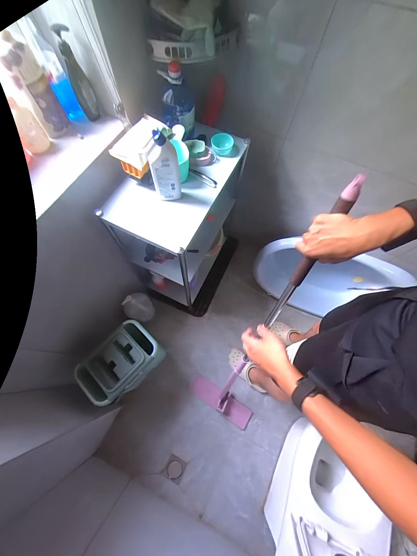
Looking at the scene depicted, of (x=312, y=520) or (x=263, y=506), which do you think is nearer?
(x=312, y=520)

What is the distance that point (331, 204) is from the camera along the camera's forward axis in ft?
3.837

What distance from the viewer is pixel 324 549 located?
706 mm

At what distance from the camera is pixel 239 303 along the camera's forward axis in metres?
1.482

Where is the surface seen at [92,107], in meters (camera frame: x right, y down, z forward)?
(-0.384, -0.565, 0.734)

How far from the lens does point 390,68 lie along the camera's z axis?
64.6cm

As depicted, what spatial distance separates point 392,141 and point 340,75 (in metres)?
0.307

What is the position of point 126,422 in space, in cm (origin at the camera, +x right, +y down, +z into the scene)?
(-43.9, 76.8, 118.1)

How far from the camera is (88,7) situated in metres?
0.526

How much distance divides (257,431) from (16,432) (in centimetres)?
107.2

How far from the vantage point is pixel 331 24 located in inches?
23.04

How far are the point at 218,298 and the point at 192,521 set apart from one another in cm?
110.6

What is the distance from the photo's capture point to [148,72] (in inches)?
29.83

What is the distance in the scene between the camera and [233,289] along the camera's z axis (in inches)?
59.18

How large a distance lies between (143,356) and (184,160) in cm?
77.8

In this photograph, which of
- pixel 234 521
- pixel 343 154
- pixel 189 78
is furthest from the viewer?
pixel 234 521

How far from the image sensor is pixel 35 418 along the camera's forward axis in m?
0.733

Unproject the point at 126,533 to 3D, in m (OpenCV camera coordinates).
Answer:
(-0.297, 0.924, 0.801)

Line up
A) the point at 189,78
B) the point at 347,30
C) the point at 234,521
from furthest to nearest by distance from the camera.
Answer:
the point at 234,521 → the point at 189,78 → the point at 347,30

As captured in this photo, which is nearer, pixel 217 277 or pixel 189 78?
pixel 189 78

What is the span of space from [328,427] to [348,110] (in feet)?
3.223

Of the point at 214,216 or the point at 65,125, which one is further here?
the point at 214,216

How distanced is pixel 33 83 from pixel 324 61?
0.843 m
